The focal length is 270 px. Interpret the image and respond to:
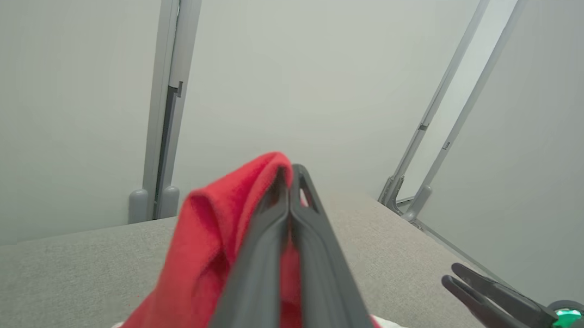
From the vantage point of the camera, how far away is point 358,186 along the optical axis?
1.199 m

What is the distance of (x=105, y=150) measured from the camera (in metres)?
0.535

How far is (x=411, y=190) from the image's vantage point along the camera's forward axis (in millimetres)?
1360

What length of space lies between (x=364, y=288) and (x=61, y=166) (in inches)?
22.76

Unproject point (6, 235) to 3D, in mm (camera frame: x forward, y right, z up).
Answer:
(498, -549, -139)

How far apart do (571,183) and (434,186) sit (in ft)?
1.580

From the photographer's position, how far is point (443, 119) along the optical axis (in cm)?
121.4

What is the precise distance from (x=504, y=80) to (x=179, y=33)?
3.837 ft

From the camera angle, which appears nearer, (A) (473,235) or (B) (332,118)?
(B) (332,118)

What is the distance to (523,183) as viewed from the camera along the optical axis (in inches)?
38.50

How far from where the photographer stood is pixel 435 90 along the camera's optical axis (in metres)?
1.175

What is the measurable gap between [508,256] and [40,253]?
1.376 meters

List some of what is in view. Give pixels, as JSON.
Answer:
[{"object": "red fabric", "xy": [203, 260]}]

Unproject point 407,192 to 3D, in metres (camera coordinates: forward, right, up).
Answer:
(1.381, 0.594, -0.146)

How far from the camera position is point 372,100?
0.952 metres

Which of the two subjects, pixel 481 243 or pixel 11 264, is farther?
pixel 481 243

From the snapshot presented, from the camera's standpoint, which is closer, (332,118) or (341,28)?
(341,28)

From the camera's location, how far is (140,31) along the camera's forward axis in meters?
0.470
